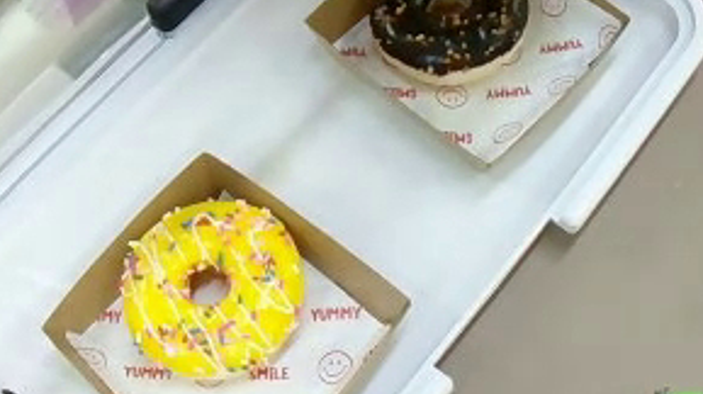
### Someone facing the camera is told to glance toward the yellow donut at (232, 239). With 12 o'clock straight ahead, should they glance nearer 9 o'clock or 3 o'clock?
3 o'clock

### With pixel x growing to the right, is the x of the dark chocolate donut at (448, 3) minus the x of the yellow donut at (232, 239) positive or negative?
positive

